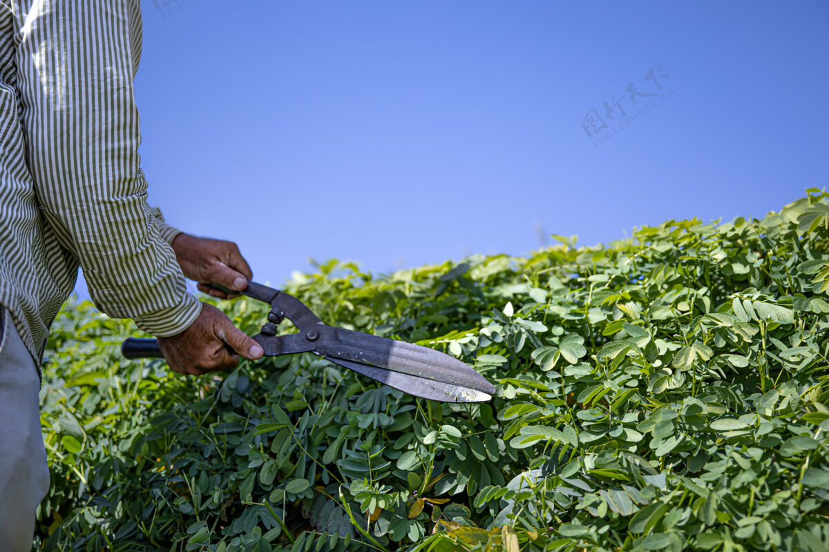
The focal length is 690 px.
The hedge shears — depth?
~89.9 cm
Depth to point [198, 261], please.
~109.1 cm
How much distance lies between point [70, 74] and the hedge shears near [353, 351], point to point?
~47.0 cm
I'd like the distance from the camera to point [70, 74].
~78.8 cm
